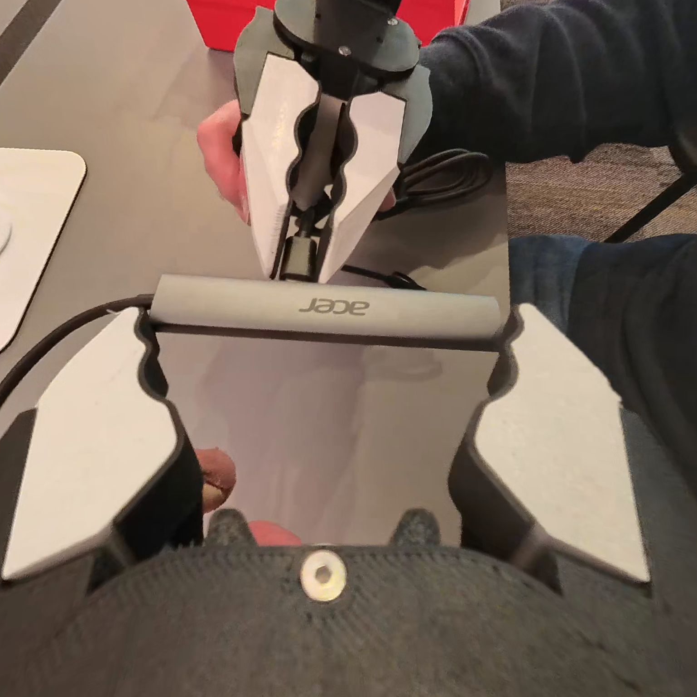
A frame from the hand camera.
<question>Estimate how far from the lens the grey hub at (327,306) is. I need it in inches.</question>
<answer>~4.8 in</answer>
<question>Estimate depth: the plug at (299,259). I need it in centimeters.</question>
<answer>~13.5 cm</answer>
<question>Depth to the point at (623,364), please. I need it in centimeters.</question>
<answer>~28.8 cm</answer>
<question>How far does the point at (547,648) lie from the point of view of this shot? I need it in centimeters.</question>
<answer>~4.7 cm</answer>
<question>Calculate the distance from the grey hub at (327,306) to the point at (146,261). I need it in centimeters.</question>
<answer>~26.8 cm</answer>
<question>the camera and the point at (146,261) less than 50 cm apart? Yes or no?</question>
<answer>yes</answer>
